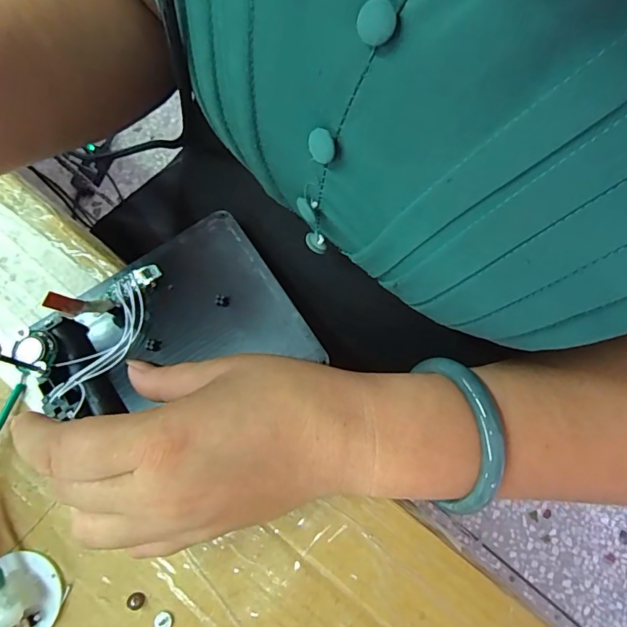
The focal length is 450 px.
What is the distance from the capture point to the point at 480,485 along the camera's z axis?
0.19 m

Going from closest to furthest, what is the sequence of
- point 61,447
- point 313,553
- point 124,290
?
1. point 61,447
2. point 313,553
3. point 124,290

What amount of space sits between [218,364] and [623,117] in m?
0.17

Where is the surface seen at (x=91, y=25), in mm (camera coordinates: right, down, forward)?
(-107, -139, 231)

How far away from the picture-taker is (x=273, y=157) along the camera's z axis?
19.3cm

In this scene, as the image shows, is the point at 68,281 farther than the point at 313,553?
Yes

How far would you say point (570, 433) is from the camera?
0.18 m

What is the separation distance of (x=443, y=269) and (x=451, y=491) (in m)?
0.10

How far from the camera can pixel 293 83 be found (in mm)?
164

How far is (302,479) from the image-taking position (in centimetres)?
18.1

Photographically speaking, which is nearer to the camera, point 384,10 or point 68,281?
point 384,10

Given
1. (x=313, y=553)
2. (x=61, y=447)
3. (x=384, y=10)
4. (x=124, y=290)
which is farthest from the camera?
(x=124, y=290)

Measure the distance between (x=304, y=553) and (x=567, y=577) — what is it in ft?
2.96

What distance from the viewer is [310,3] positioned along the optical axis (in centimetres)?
14.8

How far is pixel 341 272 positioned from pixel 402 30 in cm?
15.6

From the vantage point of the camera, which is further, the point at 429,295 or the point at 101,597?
the point at 101,597

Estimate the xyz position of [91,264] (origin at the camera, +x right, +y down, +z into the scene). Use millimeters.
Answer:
(-127, -28, 271)

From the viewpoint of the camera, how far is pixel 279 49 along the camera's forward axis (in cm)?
16.0

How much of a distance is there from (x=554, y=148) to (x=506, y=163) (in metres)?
0.01

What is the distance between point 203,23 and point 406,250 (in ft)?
0.36

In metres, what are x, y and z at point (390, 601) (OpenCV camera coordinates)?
(0.037, 0.136, 0.208)

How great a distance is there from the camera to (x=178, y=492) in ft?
0.54

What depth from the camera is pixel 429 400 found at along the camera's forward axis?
7.43 inches
